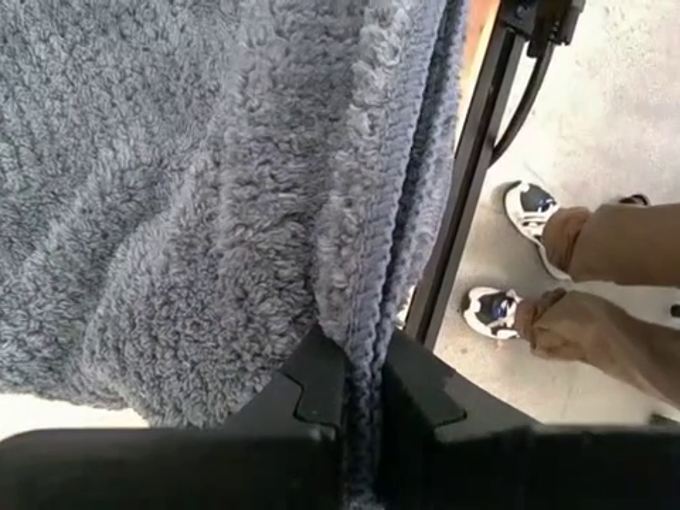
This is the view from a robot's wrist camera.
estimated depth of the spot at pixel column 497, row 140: 25.6 cm
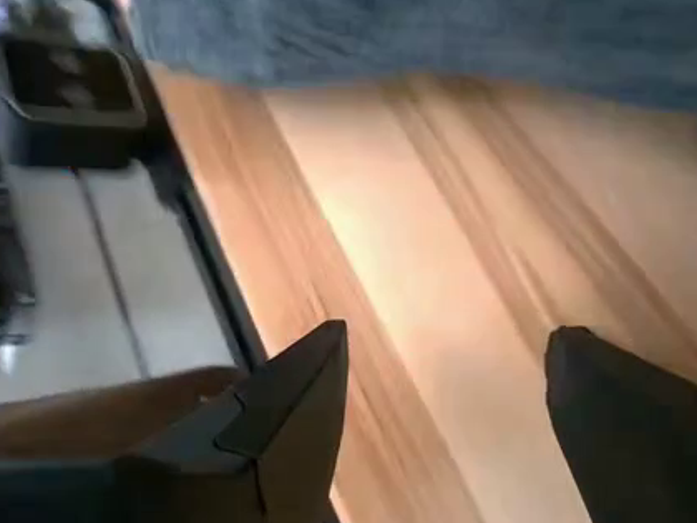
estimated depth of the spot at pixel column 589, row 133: 9.5 cm
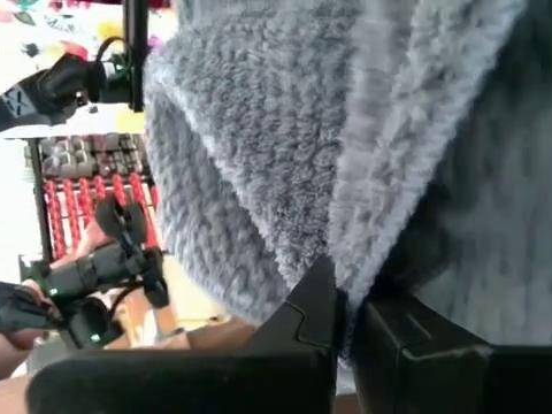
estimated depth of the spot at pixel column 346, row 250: 9.3 cm
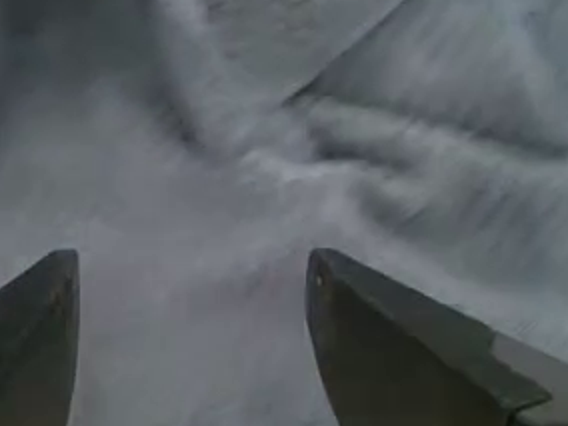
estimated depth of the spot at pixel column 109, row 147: 21.6 cm
